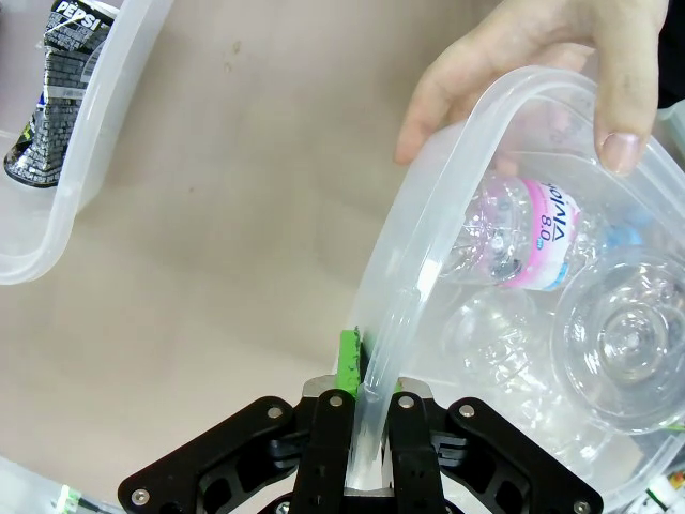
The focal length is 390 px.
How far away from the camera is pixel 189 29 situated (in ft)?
0.65

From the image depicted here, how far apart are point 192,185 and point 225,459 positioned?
0.18m

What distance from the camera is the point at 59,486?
365 millimetres

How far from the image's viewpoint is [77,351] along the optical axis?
0.24 meters

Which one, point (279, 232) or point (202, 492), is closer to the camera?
point (202, 492)

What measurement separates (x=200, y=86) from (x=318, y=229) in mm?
121

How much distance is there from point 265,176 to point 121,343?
162mm

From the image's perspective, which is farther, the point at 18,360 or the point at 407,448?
the point at 18,360

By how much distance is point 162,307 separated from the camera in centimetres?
25.0

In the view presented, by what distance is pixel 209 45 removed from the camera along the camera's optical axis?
0.20 metres

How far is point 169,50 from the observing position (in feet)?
0.65

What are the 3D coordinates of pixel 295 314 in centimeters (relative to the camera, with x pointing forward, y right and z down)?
(27.2, -3.3, 3.6)

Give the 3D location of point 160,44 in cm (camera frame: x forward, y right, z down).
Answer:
(19.6, -11.4, -13.6)

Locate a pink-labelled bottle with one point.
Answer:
(516, 237)

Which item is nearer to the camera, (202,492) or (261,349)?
(202,492)

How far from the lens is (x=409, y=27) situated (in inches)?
8.84

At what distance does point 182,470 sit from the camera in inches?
3.22

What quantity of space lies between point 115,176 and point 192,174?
5.3cm
